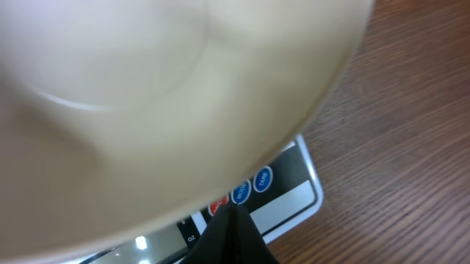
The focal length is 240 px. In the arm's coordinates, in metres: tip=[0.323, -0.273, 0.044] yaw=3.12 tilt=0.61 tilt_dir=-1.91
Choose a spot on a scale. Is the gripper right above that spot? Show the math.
Scale: pixel (280, 194)
Spot straight below the gripper: (214, 196)
Gap right in the picture: about 0.037 m
Gap up in the picture: about 0.002 m
Picture right, in the arm's axes = (cos(yaw), sin(yaw)) = (cos(3.12), sin(3.12)) = (-1.000, 0.022)
Picture up, in the arm's axes = (-sin(yaw), cos(yaw)) = (-0.022, -1.000)
Move = gap right * picture right + gap up * picture up = 0.037 * (-1.000, 0.022) + 0.002 * (-0.022, -1.000) = (-0.037, -0.001) m
Target = tip + move = (0.323, -0.273) + (-0.037, -0.001) = (0.286, -0.274) m
Distance to move = sqrt((-0.037)^2 + (-0.001)^2) = 0.037 m
Lined up (within 0.02 m)? 0.037 >= 0.02, so no
